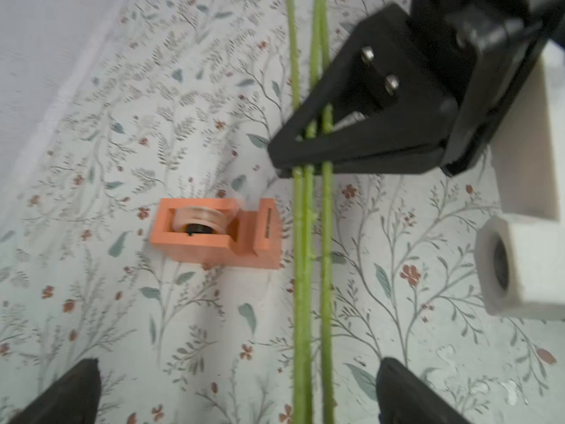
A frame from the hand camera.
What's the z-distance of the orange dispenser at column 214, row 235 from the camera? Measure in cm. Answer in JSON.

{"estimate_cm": 24.0}

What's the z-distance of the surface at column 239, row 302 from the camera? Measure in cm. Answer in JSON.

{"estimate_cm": 27.4}

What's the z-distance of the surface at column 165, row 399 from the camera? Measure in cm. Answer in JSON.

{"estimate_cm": 25.1}

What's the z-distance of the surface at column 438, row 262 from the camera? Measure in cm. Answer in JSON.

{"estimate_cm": 26.0}

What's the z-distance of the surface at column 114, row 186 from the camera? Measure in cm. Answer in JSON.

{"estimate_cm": 36.2}

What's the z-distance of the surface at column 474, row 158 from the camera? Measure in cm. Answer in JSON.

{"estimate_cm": 14.9}

